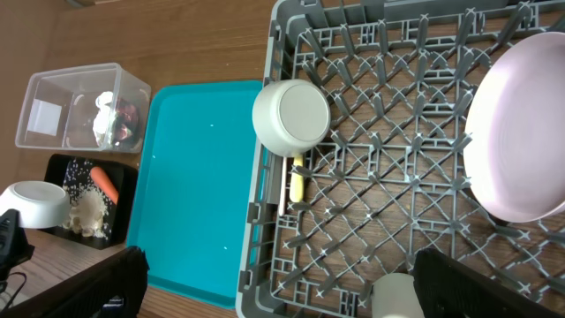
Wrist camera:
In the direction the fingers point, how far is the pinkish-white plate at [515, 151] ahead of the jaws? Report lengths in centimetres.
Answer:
21.0 centimetres along the approach axis.
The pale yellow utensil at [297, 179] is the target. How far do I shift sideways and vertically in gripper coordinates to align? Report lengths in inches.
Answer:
To center the pale yellow utensil at [297, 179] on the tool axis, the gripper moves 1.0 inches to the right and 5.8 inches down.
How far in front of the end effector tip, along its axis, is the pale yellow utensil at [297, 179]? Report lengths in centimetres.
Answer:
Roughly 32.3 centimetres ahead of the tips.
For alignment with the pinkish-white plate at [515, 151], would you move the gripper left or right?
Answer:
Right, that's it.
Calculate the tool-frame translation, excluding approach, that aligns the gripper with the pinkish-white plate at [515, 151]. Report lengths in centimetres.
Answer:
Move the gripper 25.1 centimetres to the right and 4.9 centimetres down.
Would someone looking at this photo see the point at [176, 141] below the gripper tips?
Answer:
No.
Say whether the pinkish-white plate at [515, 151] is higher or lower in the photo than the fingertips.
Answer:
The pinkish-white plate at [515, 151] is higher in the photo.
